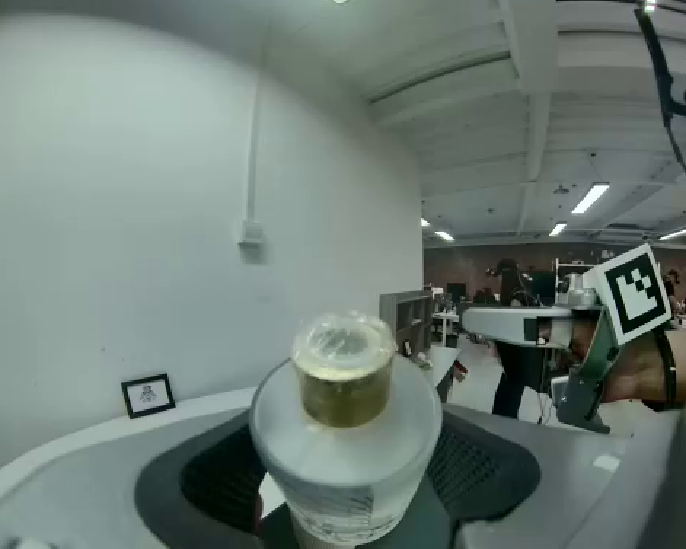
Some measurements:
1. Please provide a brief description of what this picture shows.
A clear container with a gold-coloured, plastic-wrapped cap is seen close up in front of a gripper, with a white wall, a small framed picture and a workspace in the background.
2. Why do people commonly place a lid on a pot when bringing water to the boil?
A lid retains heat, so the water boils more quickly.
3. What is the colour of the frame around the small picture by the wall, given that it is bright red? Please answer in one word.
Black
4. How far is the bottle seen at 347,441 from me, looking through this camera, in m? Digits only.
0.05
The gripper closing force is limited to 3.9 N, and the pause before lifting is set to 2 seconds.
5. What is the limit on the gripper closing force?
3.9 N
